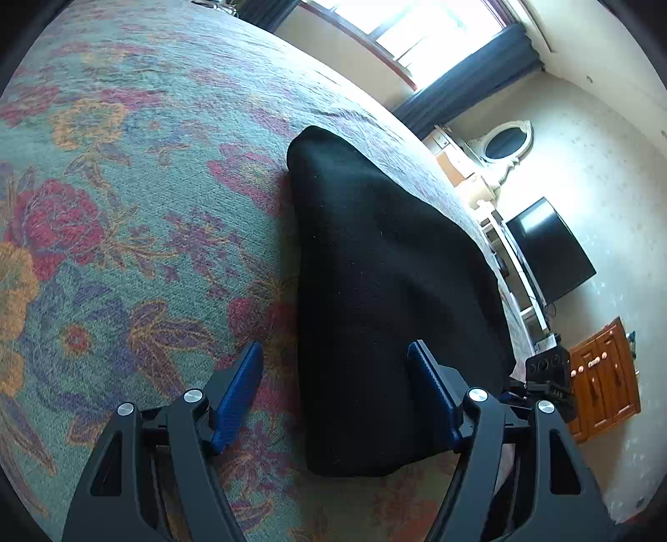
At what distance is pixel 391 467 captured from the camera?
0.073 m

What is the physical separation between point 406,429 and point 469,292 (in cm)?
16.1

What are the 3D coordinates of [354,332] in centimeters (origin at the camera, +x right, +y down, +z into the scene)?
(0.8, 2.1, 9.9)

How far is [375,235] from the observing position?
0.145 metres

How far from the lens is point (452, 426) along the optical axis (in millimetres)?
64

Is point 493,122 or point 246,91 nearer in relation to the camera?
point 246,91

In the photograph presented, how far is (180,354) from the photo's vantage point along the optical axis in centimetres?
8.4

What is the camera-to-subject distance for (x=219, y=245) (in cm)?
12.2

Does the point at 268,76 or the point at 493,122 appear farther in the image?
the point at 493,122

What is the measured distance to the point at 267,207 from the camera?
162mm

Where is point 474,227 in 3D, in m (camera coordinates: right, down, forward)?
(0.565, -0.207, 0.896)

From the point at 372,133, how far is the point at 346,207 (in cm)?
52.8

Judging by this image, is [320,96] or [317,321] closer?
[317,321]

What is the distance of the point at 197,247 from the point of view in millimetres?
113

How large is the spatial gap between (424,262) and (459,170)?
251.8cm

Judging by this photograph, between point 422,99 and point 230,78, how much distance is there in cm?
305.9

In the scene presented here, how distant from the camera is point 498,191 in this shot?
213.3 cm
